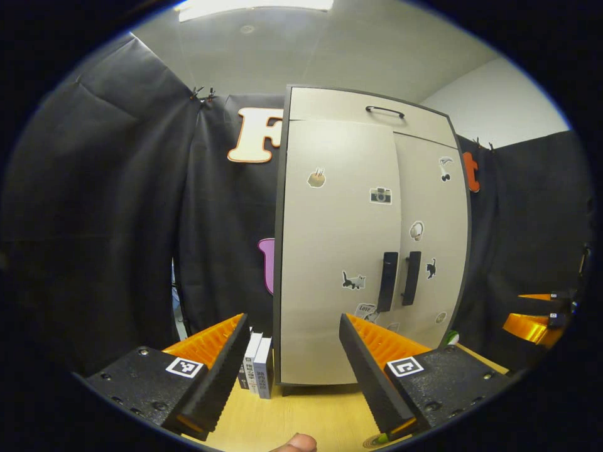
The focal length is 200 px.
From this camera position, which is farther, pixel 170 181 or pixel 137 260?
pixel 170 181

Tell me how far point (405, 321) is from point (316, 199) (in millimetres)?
417

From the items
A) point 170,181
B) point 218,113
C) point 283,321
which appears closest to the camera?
point 283,321

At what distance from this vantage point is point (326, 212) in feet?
1.31

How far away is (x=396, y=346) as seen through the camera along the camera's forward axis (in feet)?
0.28

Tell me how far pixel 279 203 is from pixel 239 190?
0.40 metres

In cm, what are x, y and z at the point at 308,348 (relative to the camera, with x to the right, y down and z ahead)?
(1.8, 32.4, 39.0)

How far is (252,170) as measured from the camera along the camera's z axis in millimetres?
740

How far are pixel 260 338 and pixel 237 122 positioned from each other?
0.94m

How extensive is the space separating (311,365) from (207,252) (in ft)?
1.93

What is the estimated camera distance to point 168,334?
1.695 feet

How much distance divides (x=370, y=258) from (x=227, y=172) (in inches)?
24.86

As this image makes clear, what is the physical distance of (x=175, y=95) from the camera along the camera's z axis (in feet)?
1.62

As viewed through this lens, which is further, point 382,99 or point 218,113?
point 218,113

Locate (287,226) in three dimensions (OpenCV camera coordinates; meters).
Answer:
(-0.027, 0.002, 0.400)

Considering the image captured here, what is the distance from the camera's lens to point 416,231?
0.43m

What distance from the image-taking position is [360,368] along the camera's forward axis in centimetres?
8.1

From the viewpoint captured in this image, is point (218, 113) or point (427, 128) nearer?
point (427, 128)

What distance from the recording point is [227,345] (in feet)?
0.30

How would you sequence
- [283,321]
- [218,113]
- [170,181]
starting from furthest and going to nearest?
[218,113] > [170,181] > [283,321]

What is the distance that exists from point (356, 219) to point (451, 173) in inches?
13.81

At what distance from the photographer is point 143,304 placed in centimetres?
43.3

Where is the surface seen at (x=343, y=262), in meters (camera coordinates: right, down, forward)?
(0.086, 0.084, 0.398)
